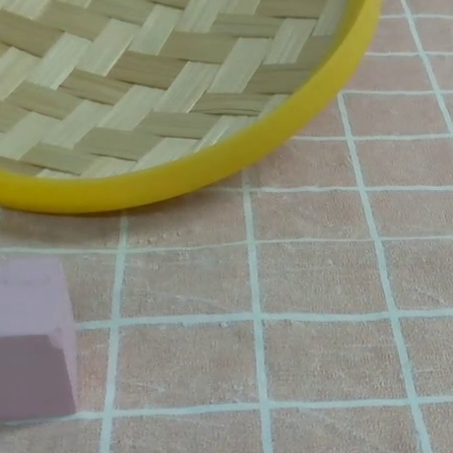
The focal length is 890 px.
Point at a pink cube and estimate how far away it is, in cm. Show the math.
Position in the image: (3, 308)
Endpoints: (0, 263), (10, 419)
Size in the image = sqrt((10 - 0)^2 + (419 - 263)^2) = 156 px
Actual size ≈ 4.7 cm
Depth = focal length * actual size / size in the image = 890 * 4.7 / 156 = 26.8 cm
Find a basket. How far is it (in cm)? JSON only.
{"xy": [82, 92], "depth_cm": 38.4}
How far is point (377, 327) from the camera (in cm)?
30.5
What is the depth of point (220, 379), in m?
0.285
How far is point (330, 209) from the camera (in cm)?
35.2
